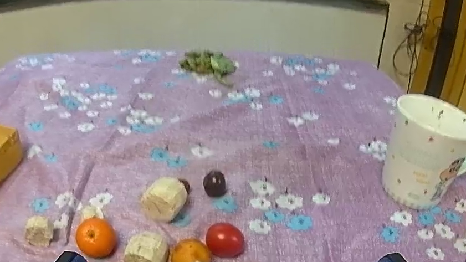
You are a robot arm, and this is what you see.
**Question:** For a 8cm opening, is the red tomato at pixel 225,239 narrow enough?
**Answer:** yes

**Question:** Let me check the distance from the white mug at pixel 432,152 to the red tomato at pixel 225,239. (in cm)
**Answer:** 22

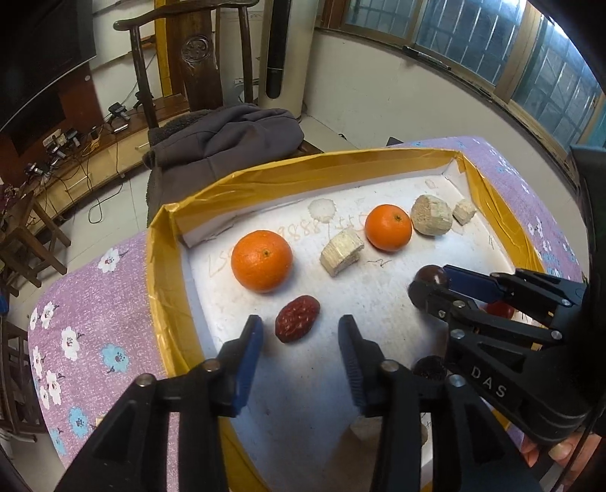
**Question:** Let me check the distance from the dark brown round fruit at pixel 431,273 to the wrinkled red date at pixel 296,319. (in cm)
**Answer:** 10

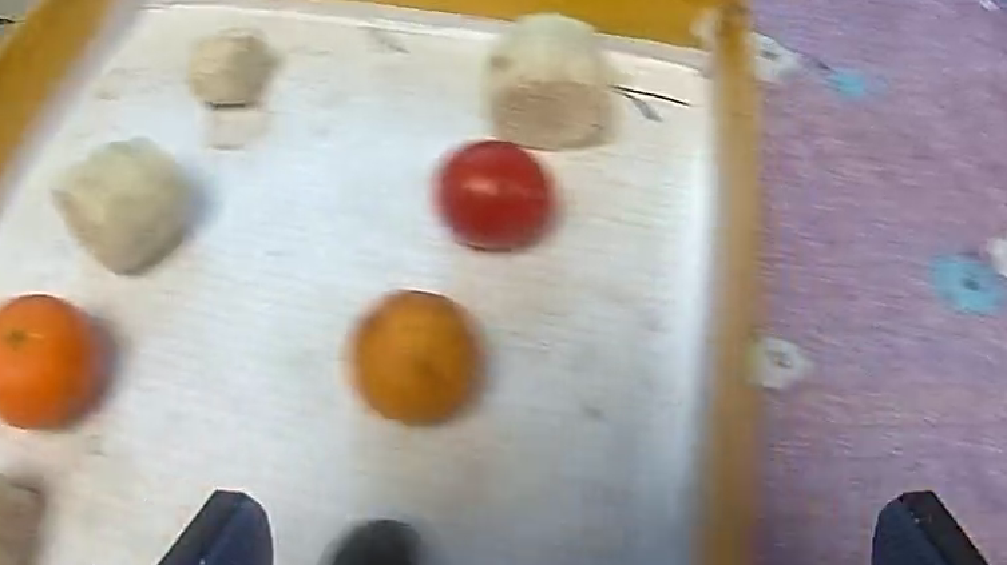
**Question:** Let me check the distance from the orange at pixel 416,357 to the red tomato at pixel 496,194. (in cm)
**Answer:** 5

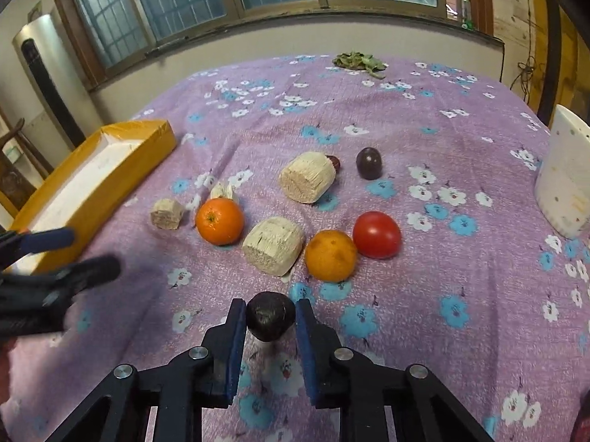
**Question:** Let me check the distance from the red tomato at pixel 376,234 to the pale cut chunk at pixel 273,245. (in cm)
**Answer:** 6

